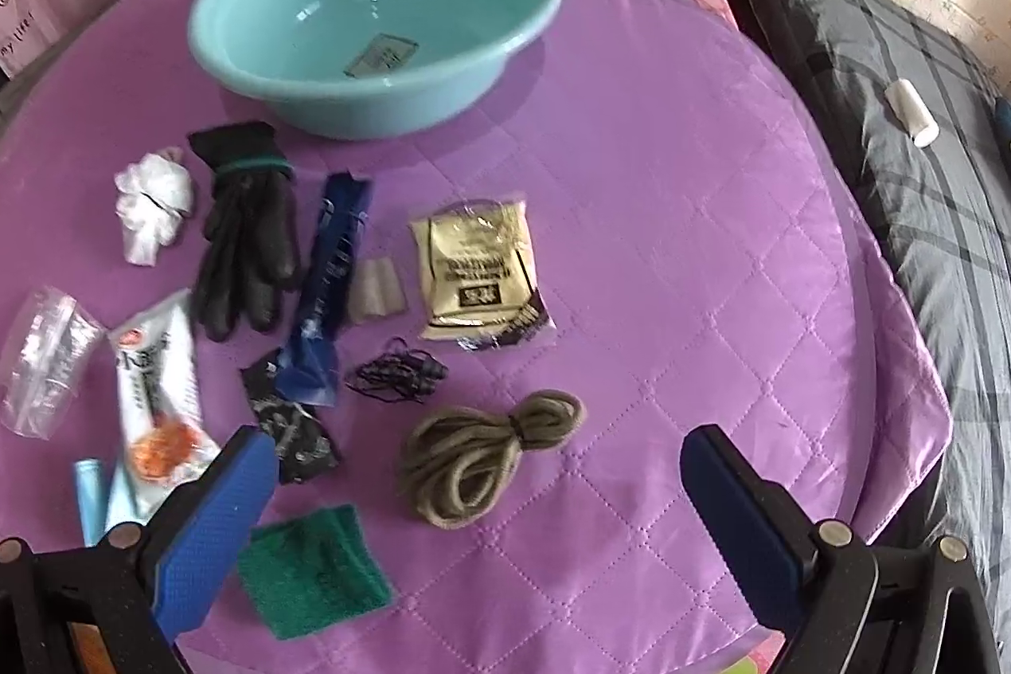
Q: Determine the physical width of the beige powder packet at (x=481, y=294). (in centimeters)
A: 6.9 centimeters.
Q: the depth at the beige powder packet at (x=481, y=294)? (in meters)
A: 0.280 meters.
